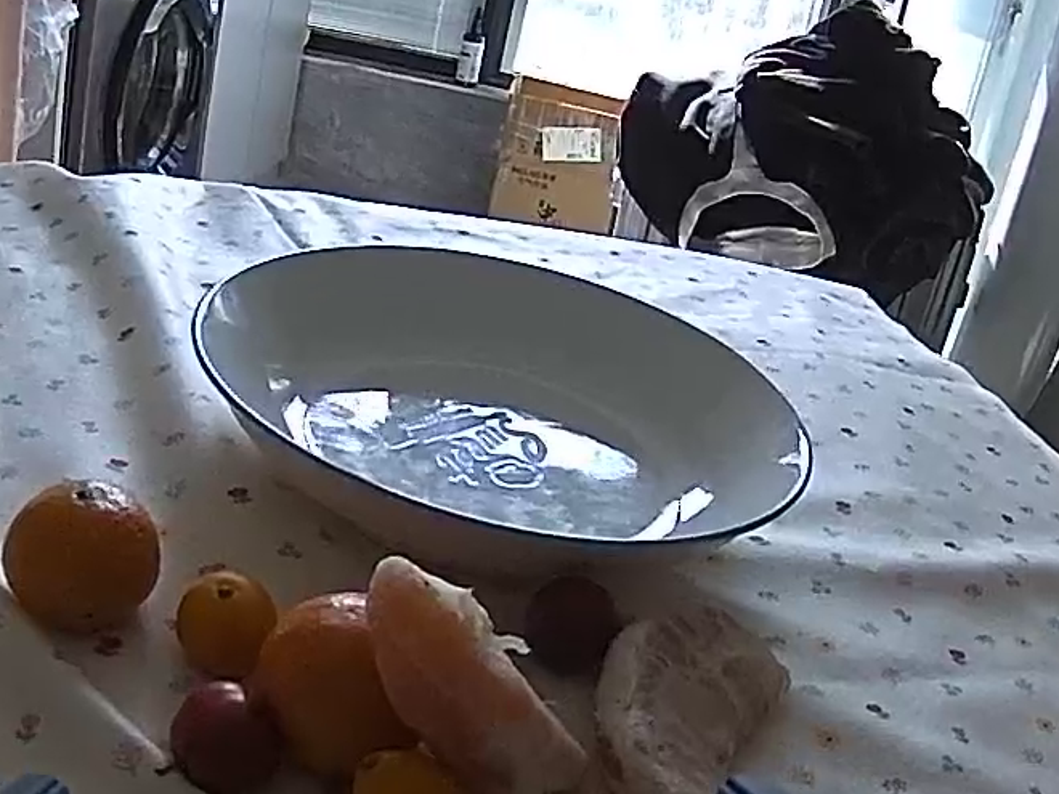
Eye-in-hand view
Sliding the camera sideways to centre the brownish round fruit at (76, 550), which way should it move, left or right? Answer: left
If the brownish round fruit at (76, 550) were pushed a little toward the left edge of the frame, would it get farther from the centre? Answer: yes
